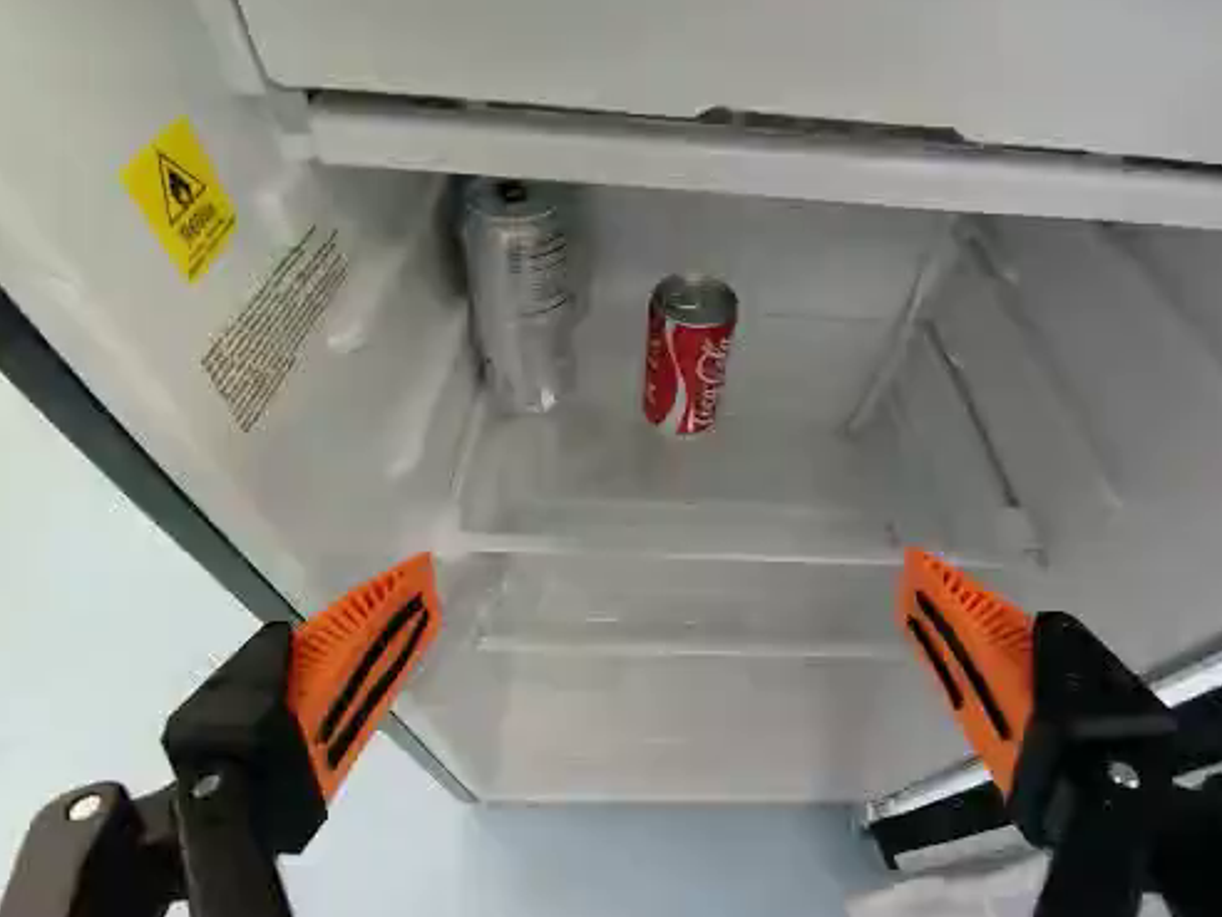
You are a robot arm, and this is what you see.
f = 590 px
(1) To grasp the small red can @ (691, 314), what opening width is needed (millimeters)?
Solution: roughly 51 mm
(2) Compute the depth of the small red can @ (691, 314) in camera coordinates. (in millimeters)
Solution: roughly 364 mm
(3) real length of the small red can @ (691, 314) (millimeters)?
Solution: roughly 112 mm
